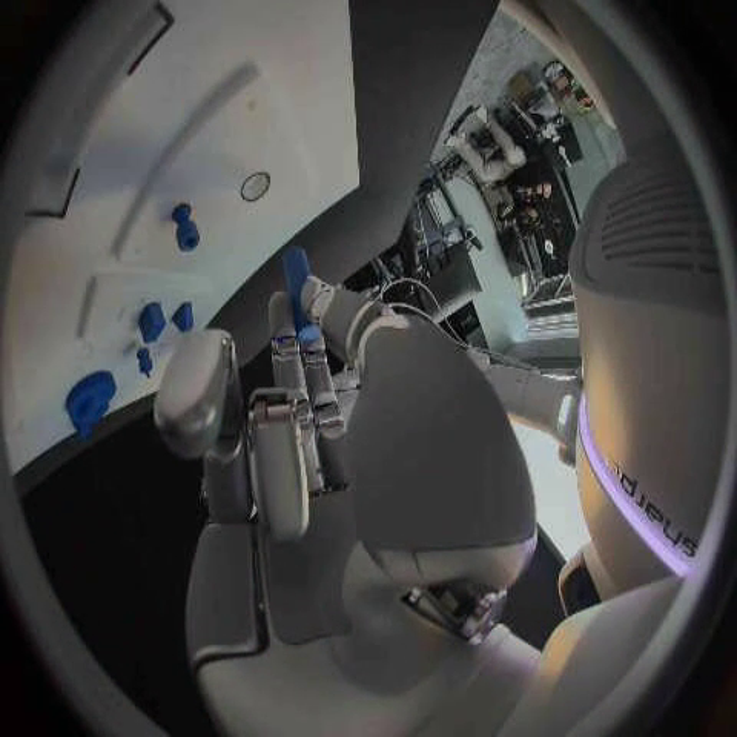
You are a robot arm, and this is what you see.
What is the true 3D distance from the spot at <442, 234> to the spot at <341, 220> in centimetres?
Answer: around 133.7 centimetres
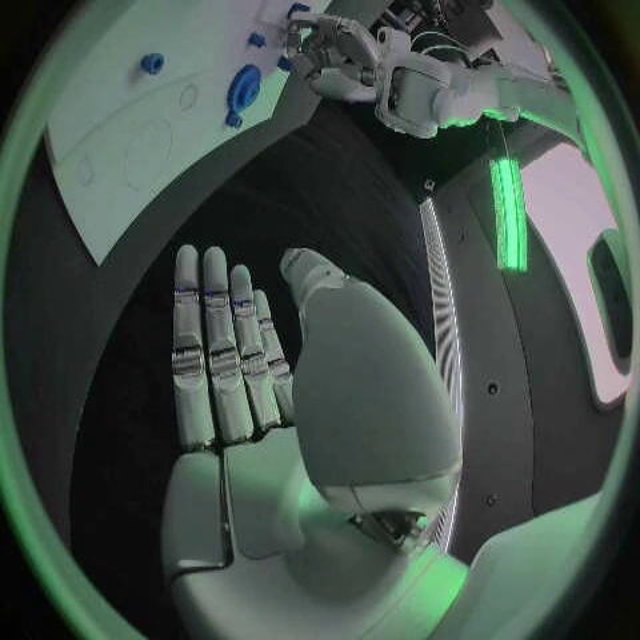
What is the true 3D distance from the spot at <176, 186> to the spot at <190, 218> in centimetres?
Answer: around 8.8 centimetres
